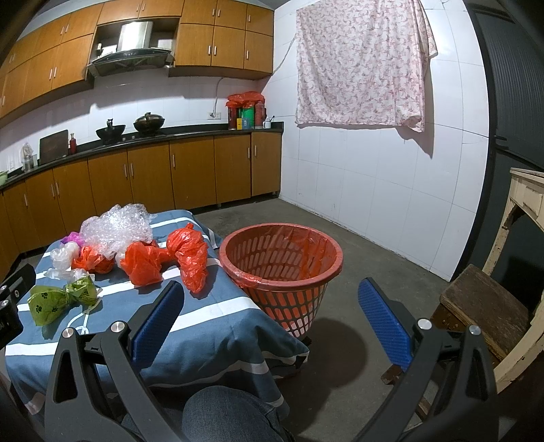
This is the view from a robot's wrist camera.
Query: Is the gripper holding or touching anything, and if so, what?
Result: Nothing that can be seen
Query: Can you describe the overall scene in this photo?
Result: This is a kitchen with brown wooden cabinets, a dark countertop and white tiled walls. In front is a surface covered with a blue and white striped cloth, with several crumpled plastic bags on it and a large plastic basket beside it. Black gripper fingers show at the bottom, and a patterned curtain hangs on the wall to the right.
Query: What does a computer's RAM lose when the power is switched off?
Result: The data stored in it
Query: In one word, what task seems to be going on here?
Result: Tidying
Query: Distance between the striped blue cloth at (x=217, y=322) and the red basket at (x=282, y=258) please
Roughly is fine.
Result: Roughly 371 mm
